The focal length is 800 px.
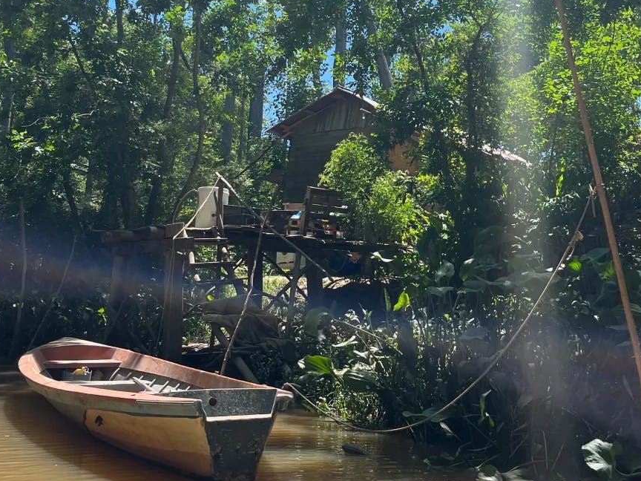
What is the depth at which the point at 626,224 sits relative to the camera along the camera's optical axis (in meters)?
9.89

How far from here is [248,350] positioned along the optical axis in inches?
524

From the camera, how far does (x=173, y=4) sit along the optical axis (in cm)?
2040

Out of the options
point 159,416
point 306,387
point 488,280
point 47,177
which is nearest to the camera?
point 159,416

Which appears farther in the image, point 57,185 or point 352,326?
point 57,185

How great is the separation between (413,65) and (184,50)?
1046cm

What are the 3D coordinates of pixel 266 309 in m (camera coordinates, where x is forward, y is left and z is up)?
(14.65, 0.99, -1.28)

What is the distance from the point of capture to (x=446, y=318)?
889cm

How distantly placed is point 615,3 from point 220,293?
1139 cm

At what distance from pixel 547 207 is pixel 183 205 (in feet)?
43.7

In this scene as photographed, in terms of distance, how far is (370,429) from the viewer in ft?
32.1

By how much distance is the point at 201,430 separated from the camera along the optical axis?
262 inches

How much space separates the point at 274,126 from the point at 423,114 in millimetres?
9926

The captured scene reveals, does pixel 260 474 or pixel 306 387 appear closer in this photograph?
pixel 260 474

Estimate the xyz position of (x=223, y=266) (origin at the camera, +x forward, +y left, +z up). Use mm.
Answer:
(15101, 1834, -502)

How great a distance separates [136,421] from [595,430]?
4.23m

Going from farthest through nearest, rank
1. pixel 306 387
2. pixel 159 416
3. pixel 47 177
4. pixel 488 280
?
1. pixel 47 177
2. pixel 306 387
3. pixel 488 280
4. pixel 159 416

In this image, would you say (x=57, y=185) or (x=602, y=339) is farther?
(x=57, y=185)

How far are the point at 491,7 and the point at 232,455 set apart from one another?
9096 mm

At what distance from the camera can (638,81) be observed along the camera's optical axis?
11.3 m

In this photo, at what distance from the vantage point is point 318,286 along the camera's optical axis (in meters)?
14.9

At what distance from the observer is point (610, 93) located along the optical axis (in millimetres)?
10527

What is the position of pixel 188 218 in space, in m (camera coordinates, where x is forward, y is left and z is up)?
(19.63, 3.24, 0.53)
